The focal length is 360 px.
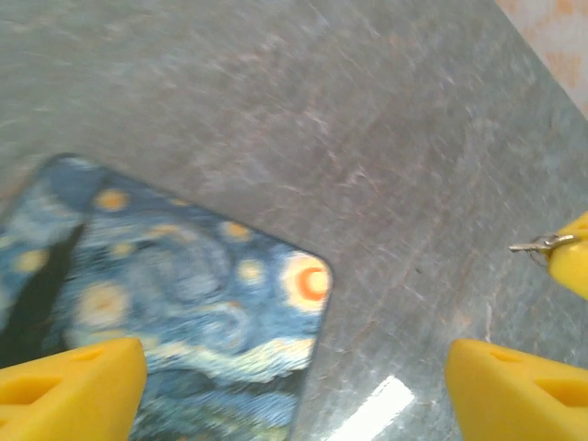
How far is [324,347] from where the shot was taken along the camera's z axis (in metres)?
0.280

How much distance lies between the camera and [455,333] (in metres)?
0.318

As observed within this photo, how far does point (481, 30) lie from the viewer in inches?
18.04

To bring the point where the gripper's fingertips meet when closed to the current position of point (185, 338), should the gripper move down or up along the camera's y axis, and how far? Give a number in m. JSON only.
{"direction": "down", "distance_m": 0.025}

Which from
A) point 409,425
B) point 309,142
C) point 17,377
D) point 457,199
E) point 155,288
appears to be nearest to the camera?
point 17,377

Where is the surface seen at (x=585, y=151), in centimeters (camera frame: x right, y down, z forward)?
(37.1, -8.8, 44.8)

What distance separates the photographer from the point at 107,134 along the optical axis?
27.8cm

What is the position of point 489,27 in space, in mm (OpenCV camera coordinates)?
(260, -253, 465)

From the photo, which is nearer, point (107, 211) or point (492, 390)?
point (492, 390)

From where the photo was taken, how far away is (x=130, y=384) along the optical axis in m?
0.087

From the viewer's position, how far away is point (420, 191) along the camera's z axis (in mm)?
352

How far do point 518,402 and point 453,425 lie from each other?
27.9 cm

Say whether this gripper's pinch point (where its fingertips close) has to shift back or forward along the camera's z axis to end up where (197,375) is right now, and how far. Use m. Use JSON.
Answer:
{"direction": "forward", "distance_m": 0.088}

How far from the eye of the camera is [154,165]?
0.282 m

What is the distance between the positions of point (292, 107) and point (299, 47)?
0.072 metres

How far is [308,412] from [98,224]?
7.63 inches

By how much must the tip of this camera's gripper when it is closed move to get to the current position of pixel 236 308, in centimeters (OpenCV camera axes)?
(-3.0, 1.2, 10.3)

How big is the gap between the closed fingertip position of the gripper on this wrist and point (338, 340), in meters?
0.204

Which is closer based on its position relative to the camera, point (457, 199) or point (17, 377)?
point (17, 377)

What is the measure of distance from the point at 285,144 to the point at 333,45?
0.136 m

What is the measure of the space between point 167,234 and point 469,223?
29.5cm

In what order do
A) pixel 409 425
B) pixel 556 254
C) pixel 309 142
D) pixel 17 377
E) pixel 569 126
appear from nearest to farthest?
pixel 17 377 → pixel 556 254 → pixel 409 425 → pixel 309 142 → pixel 569 126

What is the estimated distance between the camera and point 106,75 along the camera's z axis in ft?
0.957

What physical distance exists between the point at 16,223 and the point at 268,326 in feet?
0.450

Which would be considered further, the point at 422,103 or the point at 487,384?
the point at 422,103

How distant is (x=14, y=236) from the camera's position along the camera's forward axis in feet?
0.572

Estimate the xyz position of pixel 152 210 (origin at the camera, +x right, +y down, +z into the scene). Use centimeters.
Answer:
(-7.5, -0.6, 19.7)
